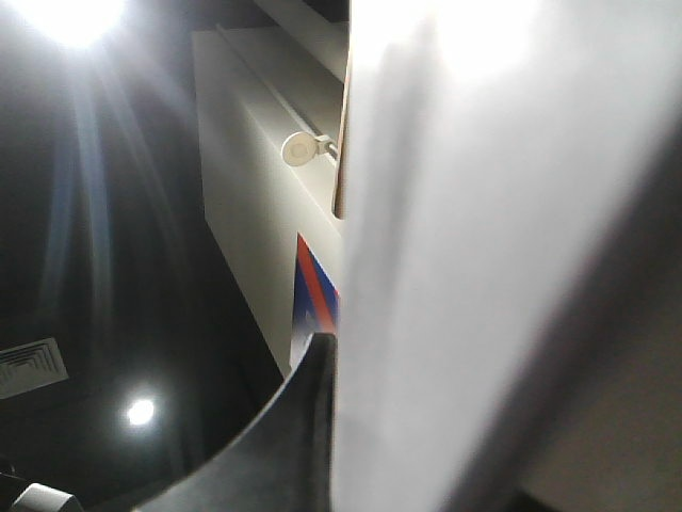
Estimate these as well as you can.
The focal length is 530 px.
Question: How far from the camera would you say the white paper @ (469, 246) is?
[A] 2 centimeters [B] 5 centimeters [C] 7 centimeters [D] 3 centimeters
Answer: [B] 5 centimeters

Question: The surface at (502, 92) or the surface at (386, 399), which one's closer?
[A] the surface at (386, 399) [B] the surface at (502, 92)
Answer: [B] the surface at (502, 92)

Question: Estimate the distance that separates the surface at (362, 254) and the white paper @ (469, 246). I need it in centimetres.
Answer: 2 centimeters

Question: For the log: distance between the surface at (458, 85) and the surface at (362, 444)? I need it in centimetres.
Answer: 5 centimeters

